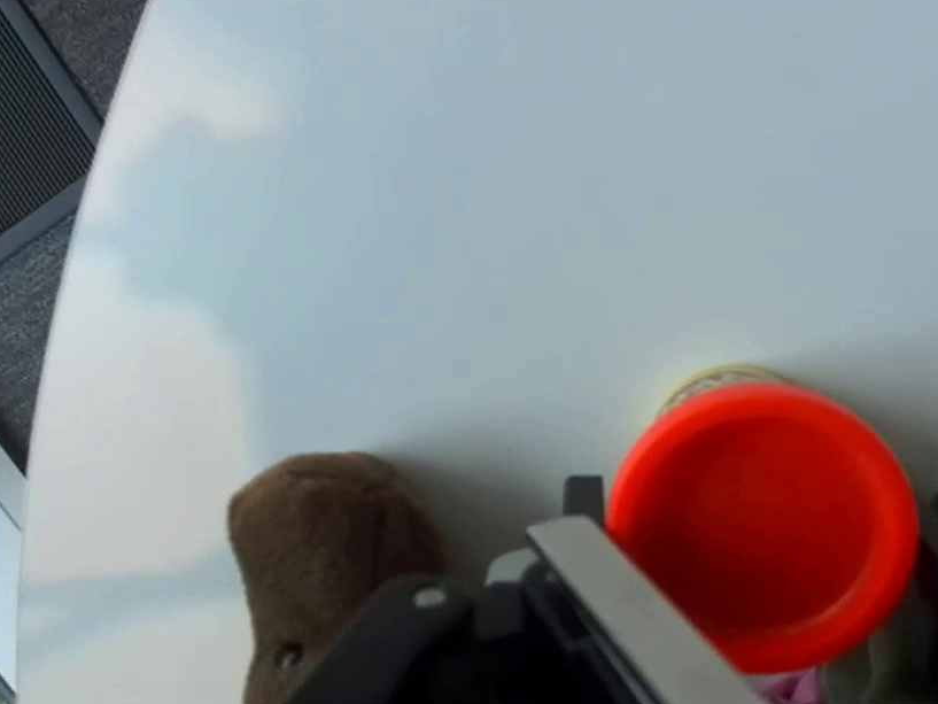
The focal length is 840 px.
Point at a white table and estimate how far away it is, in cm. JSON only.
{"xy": [651, 163], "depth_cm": 18.1}
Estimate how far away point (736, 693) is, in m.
0.09
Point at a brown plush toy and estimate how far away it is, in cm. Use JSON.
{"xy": [328, 556], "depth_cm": 16.3}
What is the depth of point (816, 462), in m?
0.14
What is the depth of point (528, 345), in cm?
19.4
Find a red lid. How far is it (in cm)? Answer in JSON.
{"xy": [765, 520], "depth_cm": 14.5}
